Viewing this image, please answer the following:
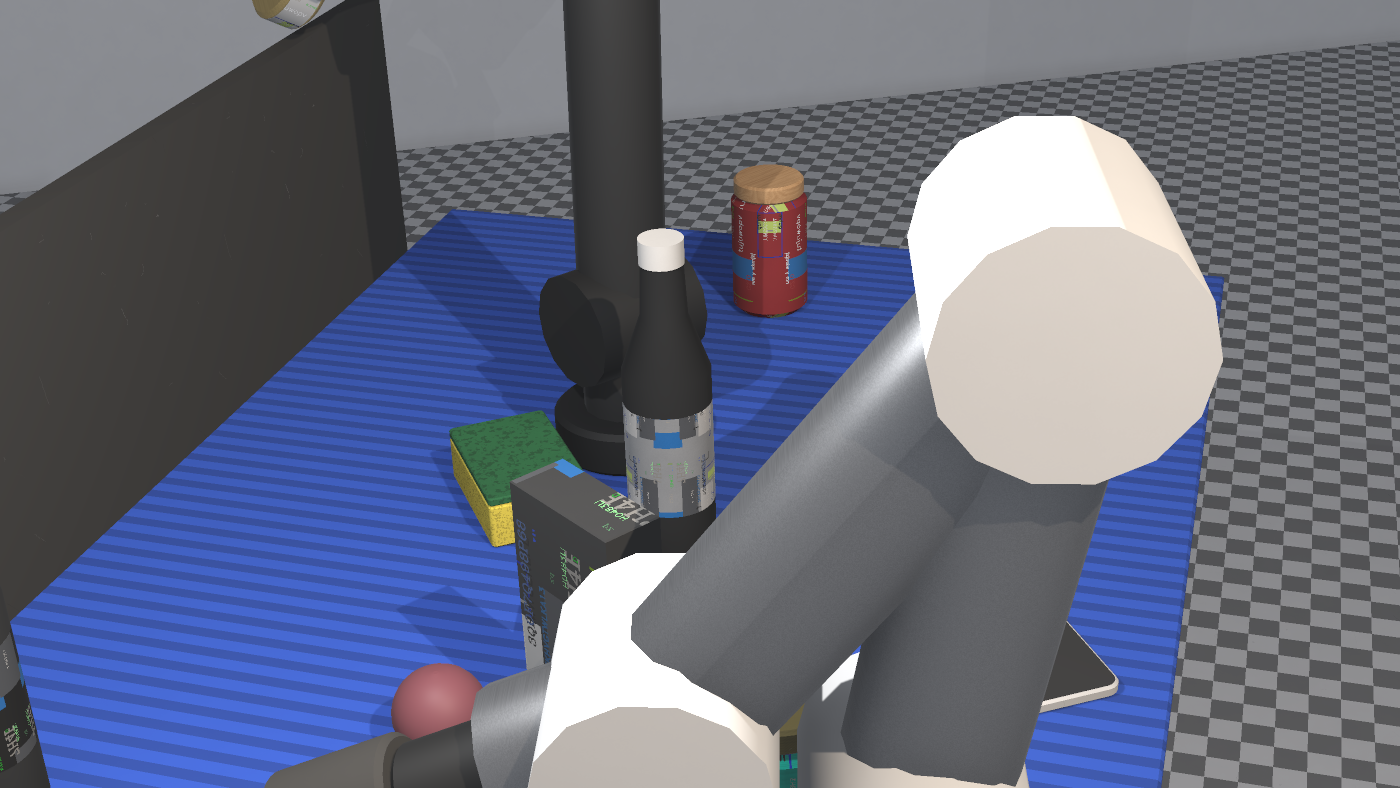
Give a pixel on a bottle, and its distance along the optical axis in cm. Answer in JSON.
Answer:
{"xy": [668, 400], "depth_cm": 121.2}

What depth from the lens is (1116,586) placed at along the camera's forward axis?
1.235 m

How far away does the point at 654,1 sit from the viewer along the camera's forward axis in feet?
4.098

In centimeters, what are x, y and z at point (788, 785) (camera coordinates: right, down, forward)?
(4.4, 19.4, 92.6)

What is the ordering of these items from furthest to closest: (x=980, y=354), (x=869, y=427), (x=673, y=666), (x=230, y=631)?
1. (x=230, y=631)
2. (x=673, y=666)
3. (x=869, y=427)
4. (x=980, y=354)

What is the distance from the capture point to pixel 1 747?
3.386 feet

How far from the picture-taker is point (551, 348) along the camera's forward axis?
54.54 inches

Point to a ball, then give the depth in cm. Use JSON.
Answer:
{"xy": [433, 699], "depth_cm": 106.6}

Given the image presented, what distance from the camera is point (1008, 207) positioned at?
25.84 inches

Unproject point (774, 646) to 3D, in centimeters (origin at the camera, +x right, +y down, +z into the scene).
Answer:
(2.9, 9.9, 73.2)

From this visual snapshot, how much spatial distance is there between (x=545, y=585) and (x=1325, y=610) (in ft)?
6.793

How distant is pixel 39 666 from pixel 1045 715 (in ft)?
2.080

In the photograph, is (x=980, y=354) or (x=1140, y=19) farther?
(x=1140, y=19)

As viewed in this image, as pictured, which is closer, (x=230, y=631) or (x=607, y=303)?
(x=230, y=631)

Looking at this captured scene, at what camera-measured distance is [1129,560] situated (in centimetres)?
126.2

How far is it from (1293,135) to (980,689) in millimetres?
4173

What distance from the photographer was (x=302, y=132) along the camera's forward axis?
1.674 meters

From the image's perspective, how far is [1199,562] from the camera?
294.5 cm

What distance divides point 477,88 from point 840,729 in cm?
403.7
